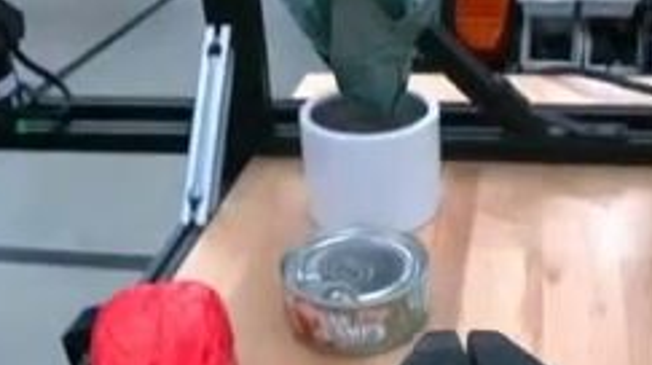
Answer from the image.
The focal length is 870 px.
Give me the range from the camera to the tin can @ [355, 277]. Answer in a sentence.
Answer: The camera sees the tin can @ [355, 277] at a depth of 472 millimeters.
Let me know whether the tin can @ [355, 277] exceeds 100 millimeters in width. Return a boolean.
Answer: False
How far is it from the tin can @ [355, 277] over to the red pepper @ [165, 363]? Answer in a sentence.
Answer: In the real scene, the tin can @ [355, 277] and the red pepper @ [165, 363] are separated by 125 millimeters, point to point.
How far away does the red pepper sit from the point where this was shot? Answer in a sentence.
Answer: The red pepper is at a depth of 383 millimeters.
